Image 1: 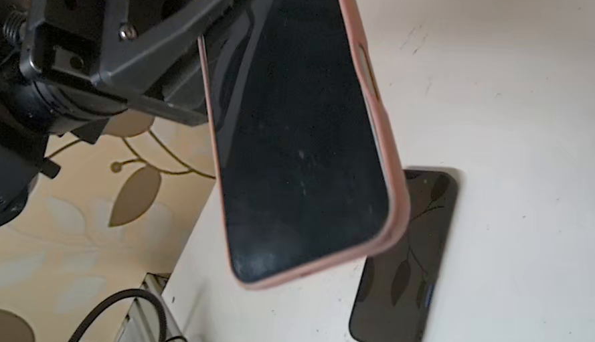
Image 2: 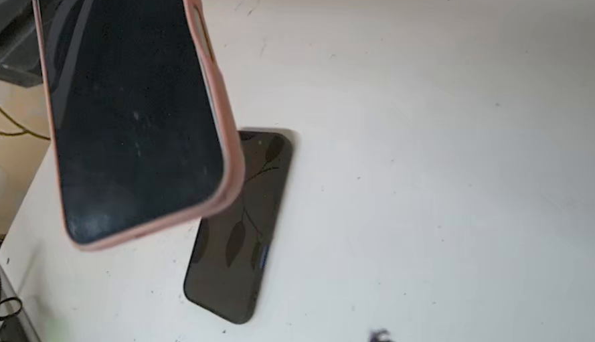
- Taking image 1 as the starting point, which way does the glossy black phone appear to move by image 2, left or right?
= left
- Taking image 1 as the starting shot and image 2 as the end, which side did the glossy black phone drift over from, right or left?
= right
